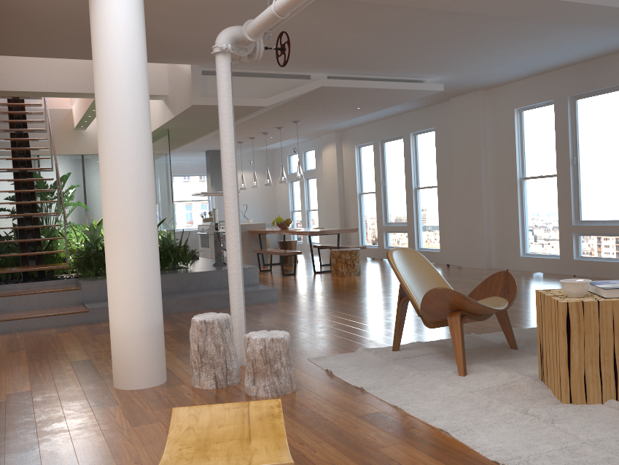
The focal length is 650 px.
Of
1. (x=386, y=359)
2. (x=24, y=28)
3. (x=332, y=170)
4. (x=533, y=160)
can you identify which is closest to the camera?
(x=386, y=359)

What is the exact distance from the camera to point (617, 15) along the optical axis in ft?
19.0

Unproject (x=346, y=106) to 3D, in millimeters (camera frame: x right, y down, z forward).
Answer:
(548, -1850, 9541)

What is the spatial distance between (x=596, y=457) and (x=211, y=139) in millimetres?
10911

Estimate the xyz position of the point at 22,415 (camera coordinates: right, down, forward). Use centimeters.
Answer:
(-156, 99, 351)

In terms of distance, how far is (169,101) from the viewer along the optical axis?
816cm

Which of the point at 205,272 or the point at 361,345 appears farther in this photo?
the point at 205,272

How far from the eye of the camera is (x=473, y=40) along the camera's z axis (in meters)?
6.74

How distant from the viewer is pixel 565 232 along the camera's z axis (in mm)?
8578

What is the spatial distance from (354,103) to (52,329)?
5.13 m

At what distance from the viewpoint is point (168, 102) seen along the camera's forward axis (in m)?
8.20

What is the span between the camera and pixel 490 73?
27.9 ft

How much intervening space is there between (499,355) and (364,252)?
9.21m

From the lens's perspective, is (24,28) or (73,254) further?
(73,254)

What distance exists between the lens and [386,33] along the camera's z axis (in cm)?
628

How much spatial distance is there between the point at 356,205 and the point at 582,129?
5.96 m

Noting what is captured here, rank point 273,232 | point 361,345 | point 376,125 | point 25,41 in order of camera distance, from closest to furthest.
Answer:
1. point 361,345
2. point 25,41
3. point 273,232
4. point 376,125

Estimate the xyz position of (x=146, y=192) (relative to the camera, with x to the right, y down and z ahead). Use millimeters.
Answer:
(-998, -245, 3955)

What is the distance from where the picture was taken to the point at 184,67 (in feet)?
24.2

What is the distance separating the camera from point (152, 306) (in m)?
3.98

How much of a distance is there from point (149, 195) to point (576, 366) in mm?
2589

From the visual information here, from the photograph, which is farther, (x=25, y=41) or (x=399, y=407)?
(x=25, y=41)

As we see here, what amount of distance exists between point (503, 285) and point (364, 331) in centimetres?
140
